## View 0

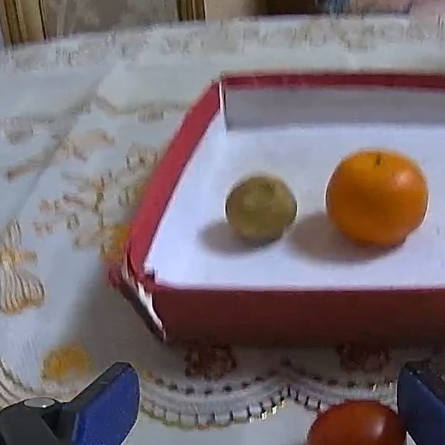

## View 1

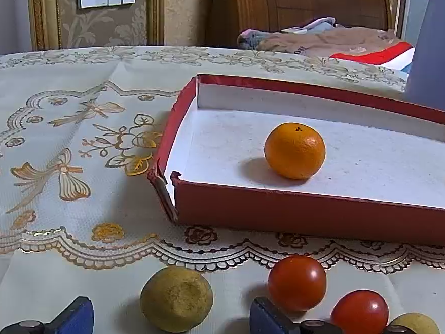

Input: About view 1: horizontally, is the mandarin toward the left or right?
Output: right
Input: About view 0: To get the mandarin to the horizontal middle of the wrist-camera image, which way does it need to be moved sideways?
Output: left
